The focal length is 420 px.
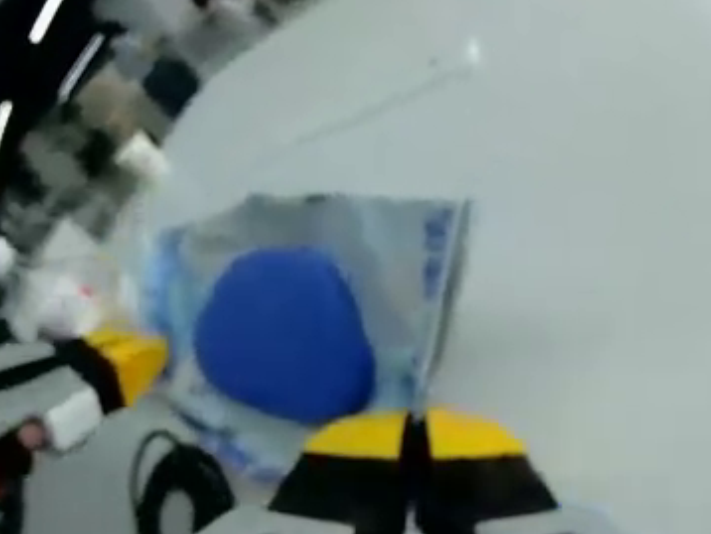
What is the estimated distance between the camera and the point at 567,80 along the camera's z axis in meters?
0.226

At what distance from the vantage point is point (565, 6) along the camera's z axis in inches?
10.63

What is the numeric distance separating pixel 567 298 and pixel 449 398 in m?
0.065

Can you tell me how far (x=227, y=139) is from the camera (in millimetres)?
563

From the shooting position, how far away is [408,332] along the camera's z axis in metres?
0.150

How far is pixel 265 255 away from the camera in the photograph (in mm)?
188

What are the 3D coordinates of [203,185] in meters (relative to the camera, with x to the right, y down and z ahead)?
(-0.198, -0.101, 0.513)

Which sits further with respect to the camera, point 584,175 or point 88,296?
point 88,296

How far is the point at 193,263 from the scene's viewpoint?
230mm

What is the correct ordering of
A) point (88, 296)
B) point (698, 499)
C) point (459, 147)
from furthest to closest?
point (88, 296) → point (459, 147) → point (698, 499)

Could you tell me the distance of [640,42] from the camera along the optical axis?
20.1 cm

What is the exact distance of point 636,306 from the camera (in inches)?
5.45

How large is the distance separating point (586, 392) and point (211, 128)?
2.265ft

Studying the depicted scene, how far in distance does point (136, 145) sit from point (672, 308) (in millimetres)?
785

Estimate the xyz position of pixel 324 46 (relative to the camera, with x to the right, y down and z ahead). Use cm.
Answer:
(-5.2, -32.1, 55.9)

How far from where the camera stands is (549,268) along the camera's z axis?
0.568ft

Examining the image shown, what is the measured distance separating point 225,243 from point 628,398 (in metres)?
0.200

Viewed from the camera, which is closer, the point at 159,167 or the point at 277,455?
the point at 277,455

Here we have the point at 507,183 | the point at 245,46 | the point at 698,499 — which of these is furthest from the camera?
the point at 245,46

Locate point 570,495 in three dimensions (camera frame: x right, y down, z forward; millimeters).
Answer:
(72, 83, 119)

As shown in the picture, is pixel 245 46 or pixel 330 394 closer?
pixel 330 394

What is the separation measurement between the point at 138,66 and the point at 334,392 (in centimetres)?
363.9

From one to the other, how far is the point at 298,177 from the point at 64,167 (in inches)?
201.98
